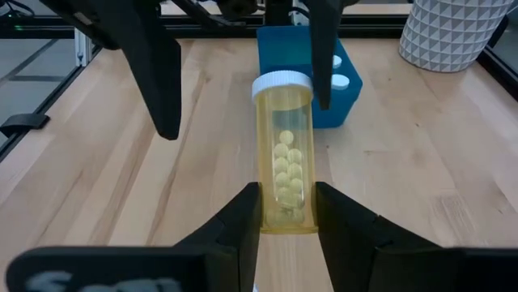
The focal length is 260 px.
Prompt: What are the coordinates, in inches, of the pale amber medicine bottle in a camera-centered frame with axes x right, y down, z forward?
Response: [0.3, -0.9, 4.1]

